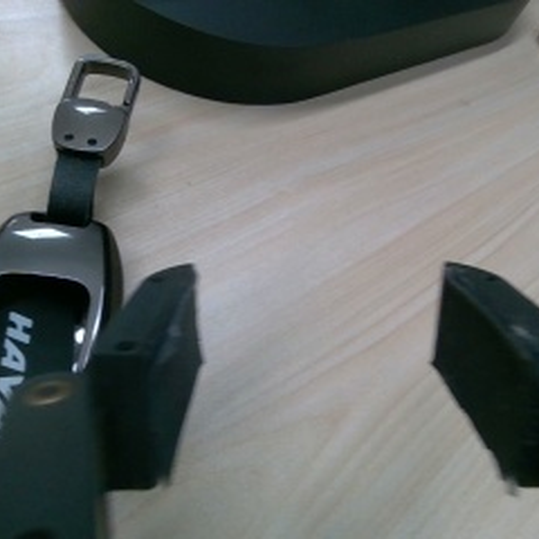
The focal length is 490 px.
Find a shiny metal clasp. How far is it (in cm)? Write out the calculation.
Position in the image: (90, 122)
Edge pixels: (62, 96), (129, 118)
Size in the image = √((129 - 62)² + (118 - 96)²) = 71 px
True size ≈ 2.0 cm
Depth = focal length × true size / size in the image = 490 × 2.0 / 71 = 13.8 cm
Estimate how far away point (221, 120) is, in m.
0.196
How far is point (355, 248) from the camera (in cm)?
18.3
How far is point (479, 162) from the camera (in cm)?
22.8
